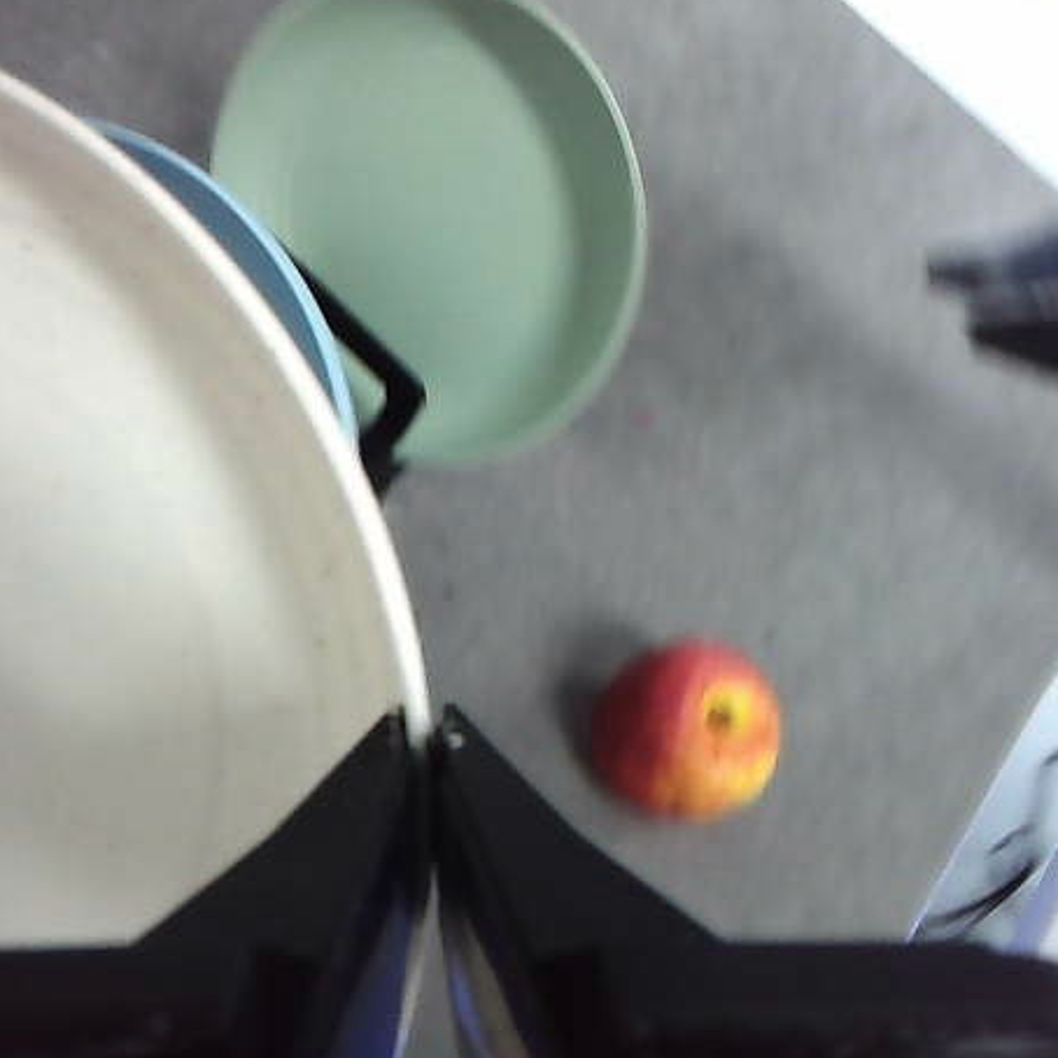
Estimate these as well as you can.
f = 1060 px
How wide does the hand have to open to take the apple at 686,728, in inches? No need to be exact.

Around 3 in.

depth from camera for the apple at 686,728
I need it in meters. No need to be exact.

Around 0.42 m.

